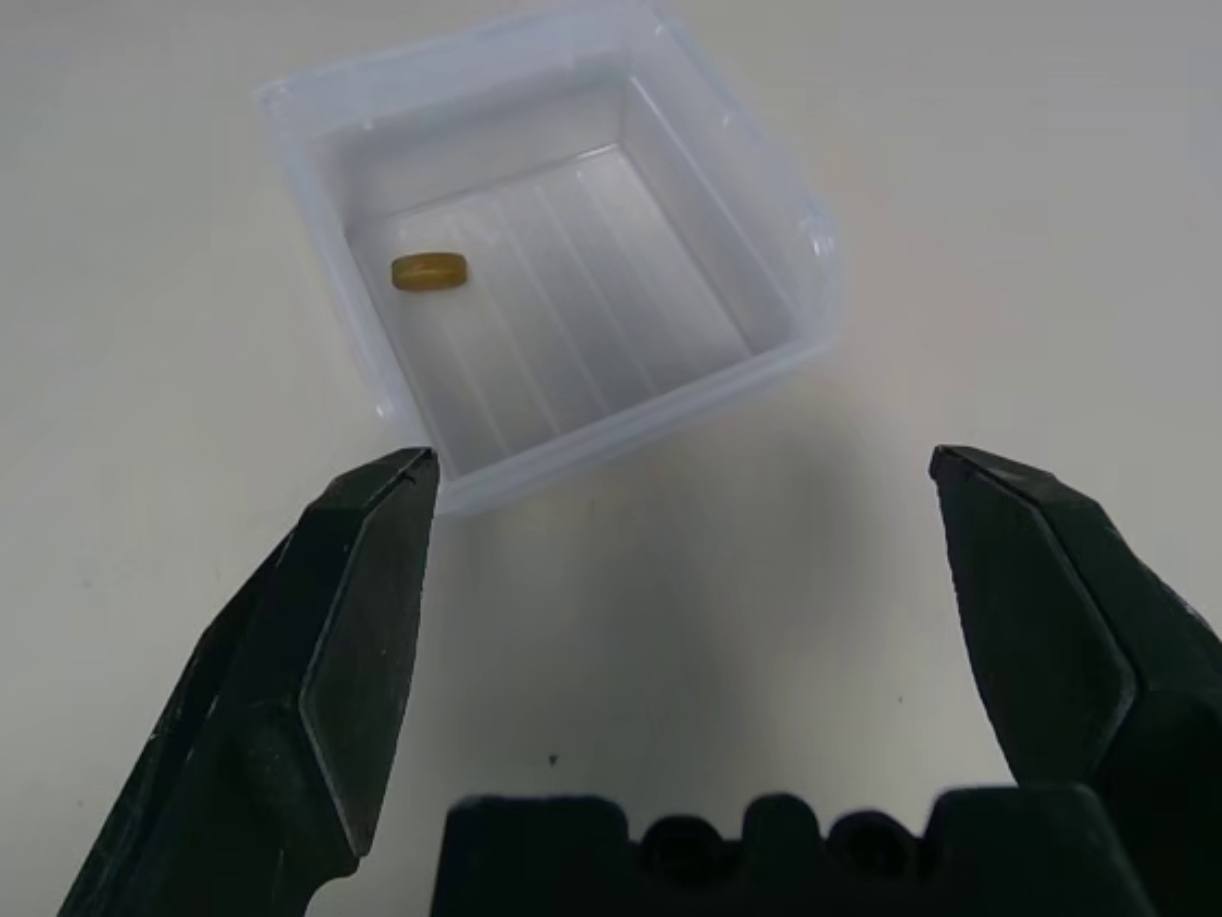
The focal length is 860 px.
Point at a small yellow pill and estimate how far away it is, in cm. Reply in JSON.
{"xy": [434, 271], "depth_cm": 21.6}
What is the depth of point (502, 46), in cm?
22.7
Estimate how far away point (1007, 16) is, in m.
0.29
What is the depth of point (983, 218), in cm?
24.2
